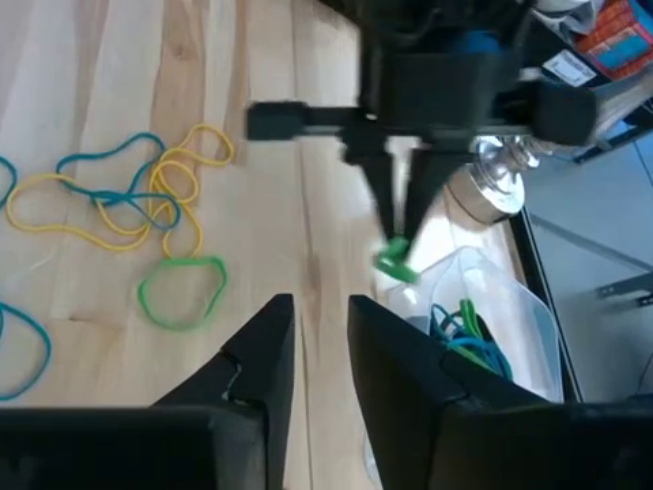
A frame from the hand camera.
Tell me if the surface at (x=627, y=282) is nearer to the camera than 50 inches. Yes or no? no
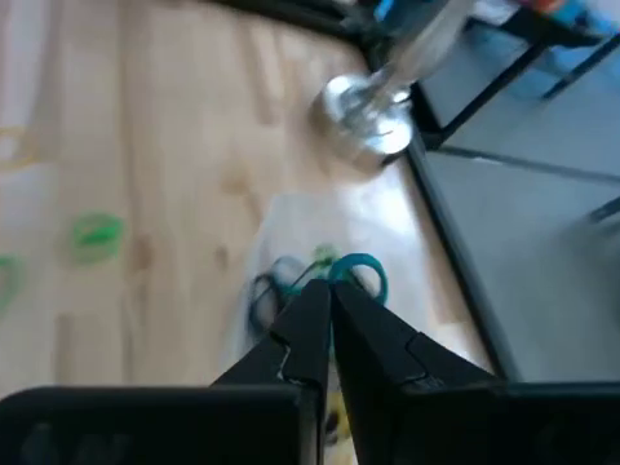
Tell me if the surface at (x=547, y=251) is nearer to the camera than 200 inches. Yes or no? yes
